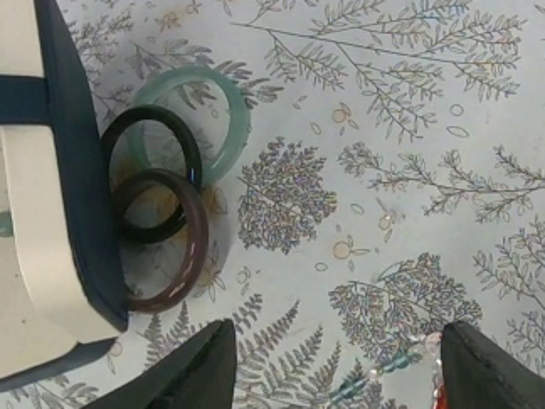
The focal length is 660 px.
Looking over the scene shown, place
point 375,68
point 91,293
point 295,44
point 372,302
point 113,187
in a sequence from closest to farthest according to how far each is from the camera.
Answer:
point 91,293, point 372,302, point 375,68, point 295,44, point 113,187

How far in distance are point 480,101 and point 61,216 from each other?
0.200 meters

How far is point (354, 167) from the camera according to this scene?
0.341 meters

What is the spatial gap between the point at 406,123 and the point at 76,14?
9.34 inches

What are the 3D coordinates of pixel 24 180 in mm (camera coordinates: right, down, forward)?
(-93, -8, 261)

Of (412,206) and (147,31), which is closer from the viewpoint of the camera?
(412,206)

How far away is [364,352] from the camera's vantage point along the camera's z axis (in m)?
0.317

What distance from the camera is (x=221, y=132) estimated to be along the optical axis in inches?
14.95

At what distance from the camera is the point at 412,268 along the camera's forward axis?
12.45 inches

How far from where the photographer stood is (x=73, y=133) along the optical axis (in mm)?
300

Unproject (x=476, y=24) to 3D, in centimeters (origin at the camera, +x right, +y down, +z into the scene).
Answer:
(10.4, -9.1, 33.1)

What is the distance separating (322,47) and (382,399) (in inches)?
7.46

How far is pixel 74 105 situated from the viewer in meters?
0.319

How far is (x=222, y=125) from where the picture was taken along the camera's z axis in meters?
0.380

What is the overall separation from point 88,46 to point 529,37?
269 mm

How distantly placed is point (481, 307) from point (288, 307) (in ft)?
0.323

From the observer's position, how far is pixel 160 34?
414mm

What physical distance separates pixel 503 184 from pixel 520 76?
55mm

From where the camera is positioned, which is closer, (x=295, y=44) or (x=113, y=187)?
(x=295, y=44)

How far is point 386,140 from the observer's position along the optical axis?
337mm

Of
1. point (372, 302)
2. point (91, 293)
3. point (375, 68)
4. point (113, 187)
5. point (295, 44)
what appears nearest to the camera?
point (91, 293)

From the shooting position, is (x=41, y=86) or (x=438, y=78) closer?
(x=41, y=86)

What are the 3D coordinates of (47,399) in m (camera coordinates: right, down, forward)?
(-0.130, 0.114, 0.389)
